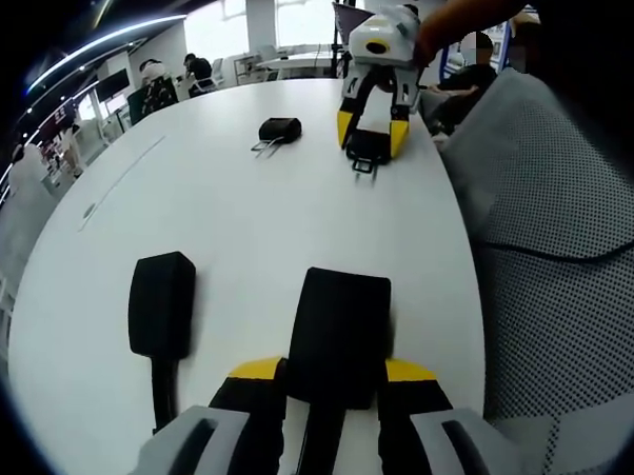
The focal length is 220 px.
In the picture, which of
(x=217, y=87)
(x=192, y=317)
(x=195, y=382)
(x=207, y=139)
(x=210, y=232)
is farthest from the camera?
(x=217, y=87)

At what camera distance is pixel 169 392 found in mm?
98

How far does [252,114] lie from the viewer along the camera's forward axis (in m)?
0.388

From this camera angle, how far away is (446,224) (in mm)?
183

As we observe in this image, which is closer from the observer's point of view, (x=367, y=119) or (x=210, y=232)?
(x=210, y=232)

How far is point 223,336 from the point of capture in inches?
5.11

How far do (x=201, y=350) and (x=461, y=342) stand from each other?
0.179m

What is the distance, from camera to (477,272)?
0.538 feet

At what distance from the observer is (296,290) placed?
0.150 meters

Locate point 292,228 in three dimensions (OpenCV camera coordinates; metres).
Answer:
(-0.021, -0.008, 0.187)

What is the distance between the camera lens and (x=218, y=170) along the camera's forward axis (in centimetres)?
25.6

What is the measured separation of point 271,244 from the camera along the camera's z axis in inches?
6.95

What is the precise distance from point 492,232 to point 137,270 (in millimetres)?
302

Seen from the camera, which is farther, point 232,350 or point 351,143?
point 351,143

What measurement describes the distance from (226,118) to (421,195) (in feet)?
1.328

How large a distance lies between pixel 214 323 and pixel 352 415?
108 millimetres

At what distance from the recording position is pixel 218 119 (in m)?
0.399

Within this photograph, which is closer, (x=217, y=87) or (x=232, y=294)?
(x=232, y=294)

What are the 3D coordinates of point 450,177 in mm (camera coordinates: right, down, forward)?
(174, -82, 249)

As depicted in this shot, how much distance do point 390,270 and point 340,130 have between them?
19.1 cm

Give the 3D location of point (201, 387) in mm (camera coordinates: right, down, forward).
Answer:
(-77, 95, 107)

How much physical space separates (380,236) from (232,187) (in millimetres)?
163

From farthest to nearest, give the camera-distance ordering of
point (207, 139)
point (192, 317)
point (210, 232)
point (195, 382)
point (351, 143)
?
point (207, 139) → point (351, 143) → point (210, 232) → point (192, 317) → point (195, 382)
